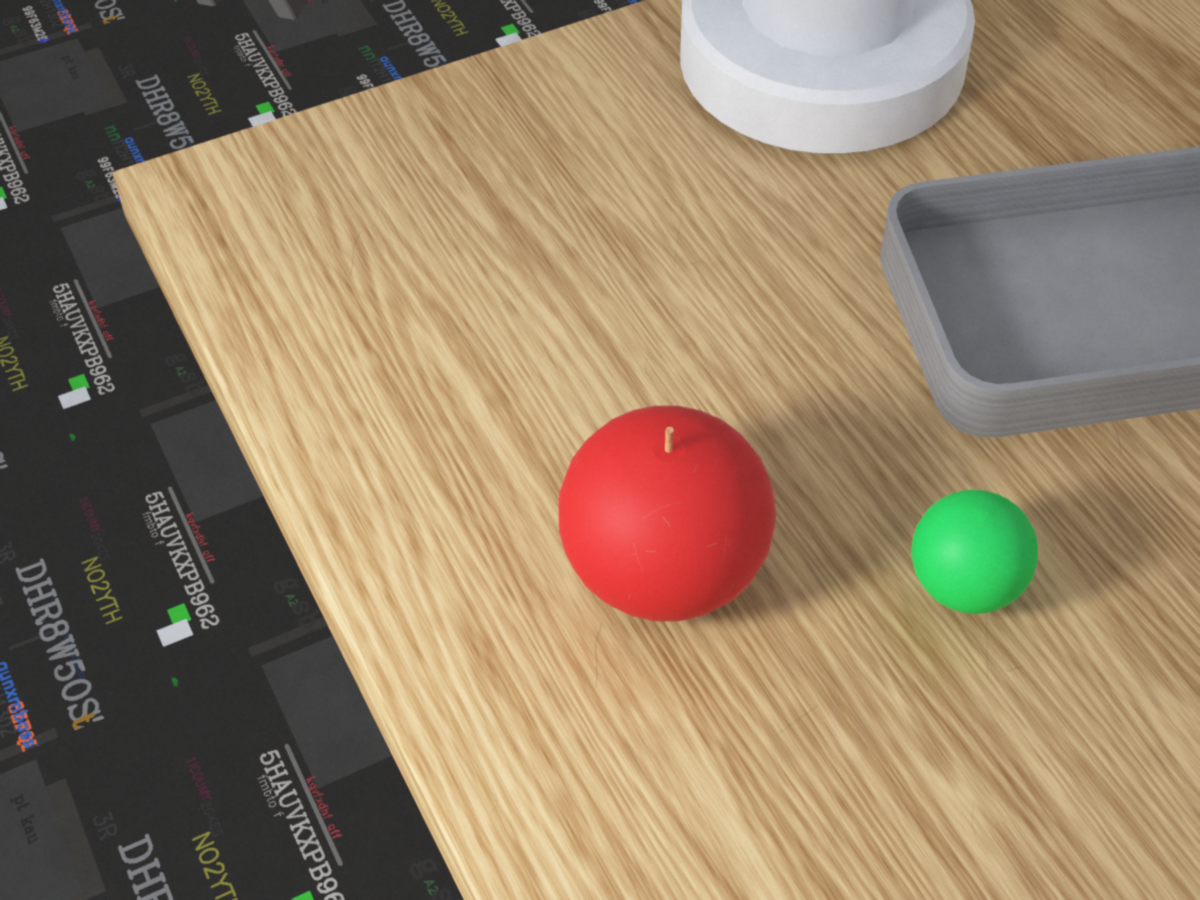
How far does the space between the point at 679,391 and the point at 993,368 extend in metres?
0.123

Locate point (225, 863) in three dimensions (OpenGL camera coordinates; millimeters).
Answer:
(-329, -363, -1526)

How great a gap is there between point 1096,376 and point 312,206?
33.2 centimetres

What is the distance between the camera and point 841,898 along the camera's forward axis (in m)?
0.542

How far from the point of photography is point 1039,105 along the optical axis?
2.567ft

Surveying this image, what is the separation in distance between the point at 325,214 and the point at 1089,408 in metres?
0.325

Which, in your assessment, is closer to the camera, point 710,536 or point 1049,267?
point 710,536

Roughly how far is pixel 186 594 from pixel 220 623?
5.1 cm

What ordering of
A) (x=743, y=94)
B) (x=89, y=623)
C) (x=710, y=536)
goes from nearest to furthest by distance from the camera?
(x=710, y=536) < (x=743, y=94) < (x=89, y=623)

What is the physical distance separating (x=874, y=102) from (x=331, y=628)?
1.047 feet

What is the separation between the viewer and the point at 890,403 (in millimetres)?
671

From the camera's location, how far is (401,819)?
1.552 metres

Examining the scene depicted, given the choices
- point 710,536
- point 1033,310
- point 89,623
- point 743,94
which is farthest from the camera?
point 89,623

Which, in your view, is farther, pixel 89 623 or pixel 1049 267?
pixel 89 623

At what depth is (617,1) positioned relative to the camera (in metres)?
2.306

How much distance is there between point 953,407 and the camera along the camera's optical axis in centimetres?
65.7

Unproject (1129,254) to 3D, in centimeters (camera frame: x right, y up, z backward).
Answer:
(21.9, 8.1, -71.8)

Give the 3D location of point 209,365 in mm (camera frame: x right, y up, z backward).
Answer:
(-155, 33, -688)

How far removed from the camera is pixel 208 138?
2137mm

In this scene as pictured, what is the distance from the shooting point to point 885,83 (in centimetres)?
73.8

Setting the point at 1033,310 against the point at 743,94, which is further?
the point at 743,94

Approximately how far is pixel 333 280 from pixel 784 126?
205 mm

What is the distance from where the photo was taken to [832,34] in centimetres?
74.2
